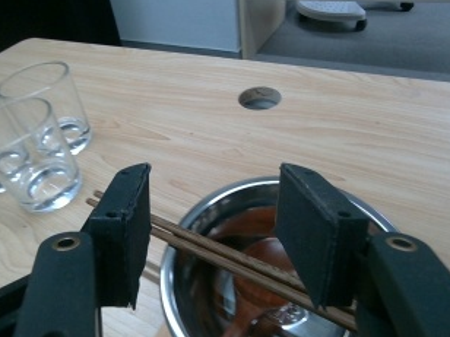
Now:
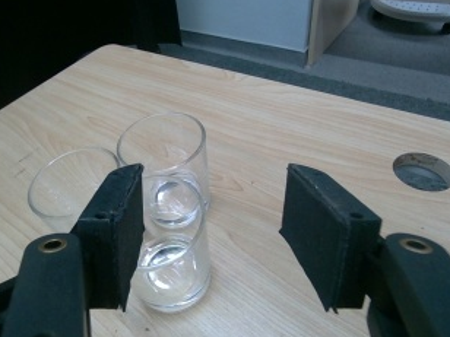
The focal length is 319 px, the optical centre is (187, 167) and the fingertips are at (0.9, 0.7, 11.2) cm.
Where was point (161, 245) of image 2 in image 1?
[43, 168]
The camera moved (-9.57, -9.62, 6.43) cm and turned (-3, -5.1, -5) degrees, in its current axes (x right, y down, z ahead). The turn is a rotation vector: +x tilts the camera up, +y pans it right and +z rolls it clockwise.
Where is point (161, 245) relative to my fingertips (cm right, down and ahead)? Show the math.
Same point in image 1: (43, 168)
Lens distortion: small
With the camera's turn undone = (43, 168) rotated by (3, 5.1, 5) degrees = (77, 141)
Parallax in y = 141 - 245 = -104 px
Pixels from centre = 141 - 167 = -26 px
Depth = (focal length × move down - pixels from centre × move ahead) / parallax = (319 × (-9.62) - (-26) × 6.43) / (-104) = (-3068.78 - (-167.18)) / (-104) = -2901.6 / (-104) = 27.9 cm
Right of the camera = (x - centre x) × depth / focal length = (161 - 187) × 27.9 / 319 = -2.3 cm
Down from the camera = (y - centre y) × depth / focal length = (245 - 167) × 27.9 / 319 = 6.8 cm
From the fingertips = (right, down, depth) - fingertips = (-2.3, 6.8, 27.9) - (0.9, 0.7, 11.2) = (-3.2, 6.1, 16.7) cm
Would the fingertips close on that exact spot? no
